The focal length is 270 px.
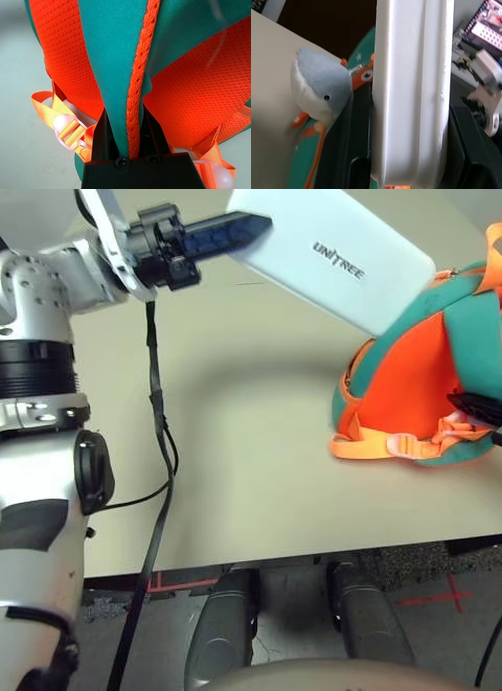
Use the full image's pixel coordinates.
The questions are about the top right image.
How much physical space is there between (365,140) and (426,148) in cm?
2.6

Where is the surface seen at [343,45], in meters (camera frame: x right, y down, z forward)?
(-0.372, -0.542, 2.974)

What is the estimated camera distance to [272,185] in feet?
1.28

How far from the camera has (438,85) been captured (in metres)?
0.10

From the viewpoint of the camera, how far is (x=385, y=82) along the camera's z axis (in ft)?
0.33

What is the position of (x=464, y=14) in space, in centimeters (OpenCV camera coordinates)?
(92.8, -84.9, 282.5)

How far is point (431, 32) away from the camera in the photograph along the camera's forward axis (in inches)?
3.83

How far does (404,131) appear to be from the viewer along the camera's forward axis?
10.0 cm

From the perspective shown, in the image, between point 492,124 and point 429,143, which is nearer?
point 429,143

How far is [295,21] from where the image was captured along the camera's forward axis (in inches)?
112.89

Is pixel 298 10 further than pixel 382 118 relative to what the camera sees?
Yes

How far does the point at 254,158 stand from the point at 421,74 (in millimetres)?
378

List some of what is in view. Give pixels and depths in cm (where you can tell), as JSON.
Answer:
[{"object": "grey plush charm", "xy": [320, 89]}, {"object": "case", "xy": [410, 72], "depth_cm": 9.9}]

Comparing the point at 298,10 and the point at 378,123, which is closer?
the point at 378,123

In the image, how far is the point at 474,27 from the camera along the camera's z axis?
260.1 centimetres

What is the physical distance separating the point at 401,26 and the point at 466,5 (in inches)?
117.32

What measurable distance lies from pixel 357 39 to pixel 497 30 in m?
1.42

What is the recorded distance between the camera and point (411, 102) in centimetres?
10.0
